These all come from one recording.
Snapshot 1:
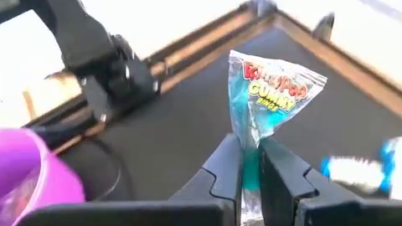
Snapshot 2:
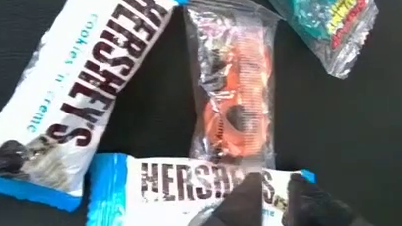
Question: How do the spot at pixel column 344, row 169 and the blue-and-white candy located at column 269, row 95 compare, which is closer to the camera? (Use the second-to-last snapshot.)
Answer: blue-and-white candy located at column 269, row 95

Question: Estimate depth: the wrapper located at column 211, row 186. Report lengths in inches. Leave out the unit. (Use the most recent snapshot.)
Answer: 5

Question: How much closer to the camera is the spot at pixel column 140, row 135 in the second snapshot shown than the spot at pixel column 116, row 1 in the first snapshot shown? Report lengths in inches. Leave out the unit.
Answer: 24

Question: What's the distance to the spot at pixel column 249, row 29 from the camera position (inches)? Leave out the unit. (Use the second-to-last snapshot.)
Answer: 23

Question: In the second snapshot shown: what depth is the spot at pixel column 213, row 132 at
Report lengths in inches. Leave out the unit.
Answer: 5

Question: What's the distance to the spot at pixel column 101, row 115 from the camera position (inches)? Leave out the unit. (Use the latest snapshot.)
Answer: 4

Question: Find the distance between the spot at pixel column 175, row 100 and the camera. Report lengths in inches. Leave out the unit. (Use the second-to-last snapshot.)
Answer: 20

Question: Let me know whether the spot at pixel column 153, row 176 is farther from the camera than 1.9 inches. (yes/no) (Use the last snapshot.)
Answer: Yes.

